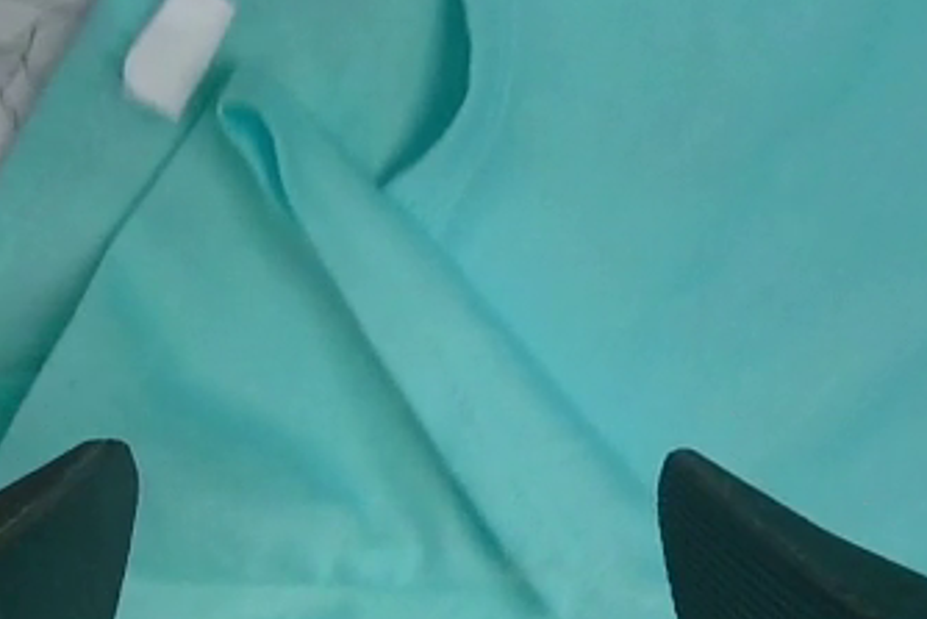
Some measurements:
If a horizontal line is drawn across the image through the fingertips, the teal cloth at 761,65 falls above it.
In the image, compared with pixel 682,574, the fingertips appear higher.
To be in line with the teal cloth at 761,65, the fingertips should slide 8.7 centimeters right.
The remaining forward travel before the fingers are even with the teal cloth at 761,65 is 13.3 centimeters.
